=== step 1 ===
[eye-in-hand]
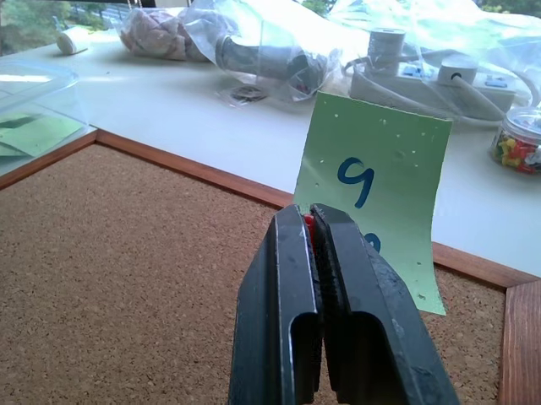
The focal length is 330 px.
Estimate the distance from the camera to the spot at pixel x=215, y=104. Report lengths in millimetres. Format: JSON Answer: {"answer_mm": 427}
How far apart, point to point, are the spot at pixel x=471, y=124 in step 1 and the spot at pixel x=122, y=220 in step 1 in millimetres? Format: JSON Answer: {"answer_mm": 375}
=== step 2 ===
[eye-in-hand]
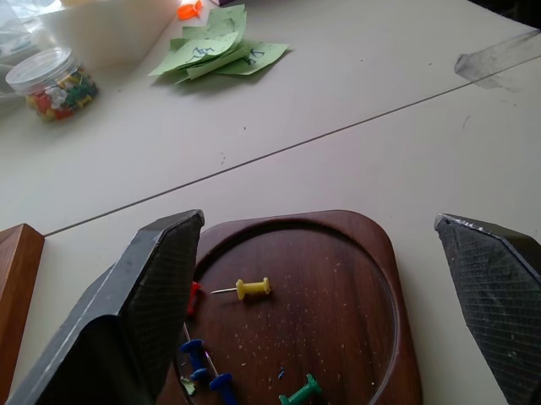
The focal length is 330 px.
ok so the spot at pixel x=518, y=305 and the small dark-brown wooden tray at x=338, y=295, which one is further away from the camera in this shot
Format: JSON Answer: {"answer": "small dark-brown wooden tray at x=338, y=295"}
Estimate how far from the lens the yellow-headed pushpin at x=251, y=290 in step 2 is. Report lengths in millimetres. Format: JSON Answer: {"answer_mm": 143}
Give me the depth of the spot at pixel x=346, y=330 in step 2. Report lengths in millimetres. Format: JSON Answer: {"answer_mm": 125}
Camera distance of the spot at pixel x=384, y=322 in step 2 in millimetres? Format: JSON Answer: {"answer_mm": 122}
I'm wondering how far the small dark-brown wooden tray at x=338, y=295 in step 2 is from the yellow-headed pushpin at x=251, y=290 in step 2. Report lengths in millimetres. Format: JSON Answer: {"answer_mm": 37}
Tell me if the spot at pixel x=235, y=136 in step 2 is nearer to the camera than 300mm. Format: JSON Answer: {"answer": true}
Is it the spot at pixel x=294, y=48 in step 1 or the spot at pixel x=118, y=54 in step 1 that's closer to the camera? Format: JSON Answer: {"answer": "spot at pixel x=294, y=48 in step 1"}
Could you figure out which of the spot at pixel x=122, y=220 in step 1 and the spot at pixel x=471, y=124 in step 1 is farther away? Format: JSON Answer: {"answer": "spot at pixel x=471, y=124 in step 1"}
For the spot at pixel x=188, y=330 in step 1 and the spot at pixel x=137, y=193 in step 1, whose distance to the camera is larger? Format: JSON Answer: {"answer": "spot at pixel x=137, y=193 in step 1"}
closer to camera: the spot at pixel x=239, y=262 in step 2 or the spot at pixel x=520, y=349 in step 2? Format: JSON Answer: {"answer": "spot at pixel x=520, y=349 in step 2"}
